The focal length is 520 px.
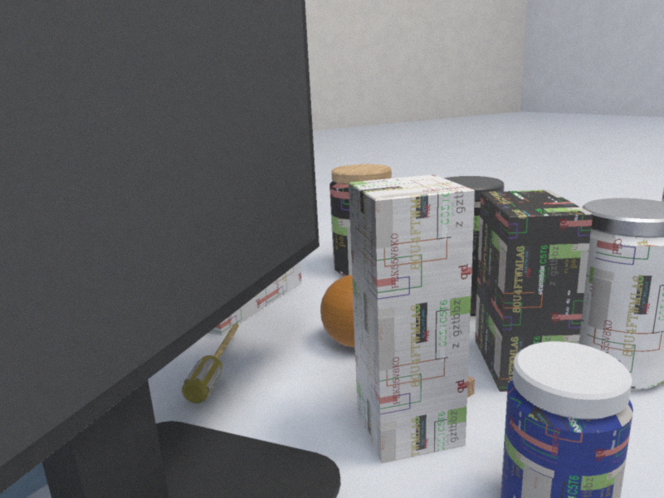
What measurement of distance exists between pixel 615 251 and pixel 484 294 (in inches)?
4.78

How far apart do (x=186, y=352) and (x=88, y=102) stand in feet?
1.19

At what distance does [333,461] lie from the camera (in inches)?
14.55

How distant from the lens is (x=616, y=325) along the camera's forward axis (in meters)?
0.43

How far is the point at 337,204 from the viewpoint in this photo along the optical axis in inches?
27.78

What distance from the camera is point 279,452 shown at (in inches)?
14.90

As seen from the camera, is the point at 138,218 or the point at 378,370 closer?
the point at 138,218

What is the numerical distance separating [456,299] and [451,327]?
0.02 metres

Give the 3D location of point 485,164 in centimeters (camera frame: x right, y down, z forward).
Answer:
(46.7, -25.6, 158.6)

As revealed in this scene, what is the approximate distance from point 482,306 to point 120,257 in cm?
35.3

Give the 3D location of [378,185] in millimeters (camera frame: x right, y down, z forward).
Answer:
(32, -43, 358)

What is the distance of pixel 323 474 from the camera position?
356 millimetres

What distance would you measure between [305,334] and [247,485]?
0.776ft

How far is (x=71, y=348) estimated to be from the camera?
0.24 metres

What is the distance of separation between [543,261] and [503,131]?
86.80 inches

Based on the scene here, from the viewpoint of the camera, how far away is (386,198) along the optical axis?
0.32 metres

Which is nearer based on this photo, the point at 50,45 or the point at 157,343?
the point at 50,45

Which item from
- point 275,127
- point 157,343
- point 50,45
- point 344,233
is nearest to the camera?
point 50,45

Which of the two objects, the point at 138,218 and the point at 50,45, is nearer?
the point at 50,45

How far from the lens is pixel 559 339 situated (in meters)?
0.44

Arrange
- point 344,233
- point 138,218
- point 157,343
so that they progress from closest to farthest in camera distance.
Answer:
point 138,218, point 157,343, point 344,233

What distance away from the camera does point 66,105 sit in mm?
224

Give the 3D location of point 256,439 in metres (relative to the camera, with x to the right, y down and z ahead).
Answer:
(-0.057, 0.144, 0.394)
